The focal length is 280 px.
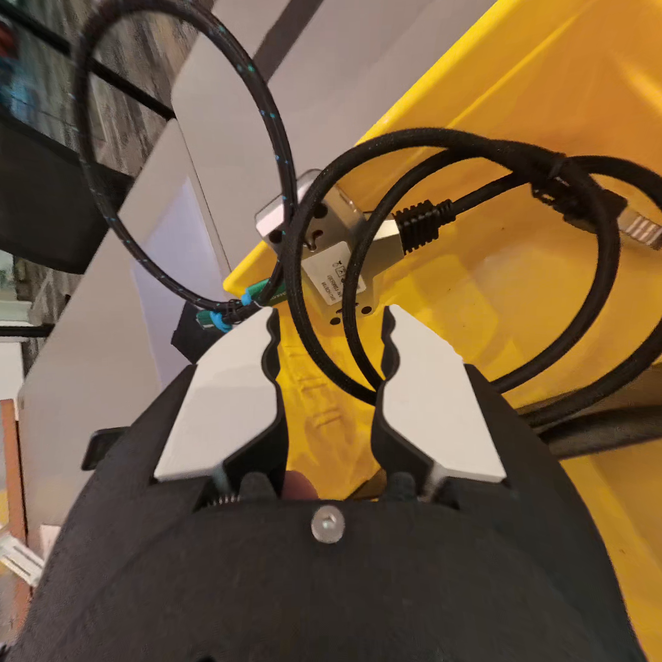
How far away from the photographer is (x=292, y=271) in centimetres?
11.3

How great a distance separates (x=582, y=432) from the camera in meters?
0.11

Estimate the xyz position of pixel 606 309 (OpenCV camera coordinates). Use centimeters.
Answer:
(14.8, -1.2, 15.0)

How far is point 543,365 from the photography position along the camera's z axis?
0.12 m

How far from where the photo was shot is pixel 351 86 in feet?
0.80

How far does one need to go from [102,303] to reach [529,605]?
0.73m

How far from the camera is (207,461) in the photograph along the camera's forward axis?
0.06 meters

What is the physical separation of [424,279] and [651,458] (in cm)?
15.0

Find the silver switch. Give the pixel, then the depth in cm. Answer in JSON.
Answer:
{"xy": [324, 243], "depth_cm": 13.5}

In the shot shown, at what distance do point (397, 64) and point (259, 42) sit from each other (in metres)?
0.20

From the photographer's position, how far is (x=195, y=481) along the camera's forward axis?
0.06 m

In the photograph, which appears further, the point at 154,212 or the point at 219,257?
the point at 154,212

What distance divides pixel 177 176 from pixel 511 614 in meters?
0.53

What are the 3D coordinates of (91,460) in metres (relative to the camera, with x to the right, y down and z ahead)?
(-0.325, 0.177, 0.378)

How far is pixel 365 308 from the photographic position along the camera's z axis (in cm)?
18.3

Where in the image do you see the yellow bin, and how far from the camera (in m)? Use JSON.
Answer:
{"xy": [537, 107], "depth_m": 0.126}

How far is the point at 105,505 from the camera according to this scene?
55 mm

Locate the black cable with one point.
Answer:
(358, 250)

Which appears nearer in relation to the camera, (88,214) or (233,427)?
(233,427)

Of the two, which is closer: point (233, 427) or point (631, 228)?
point (233, 427)
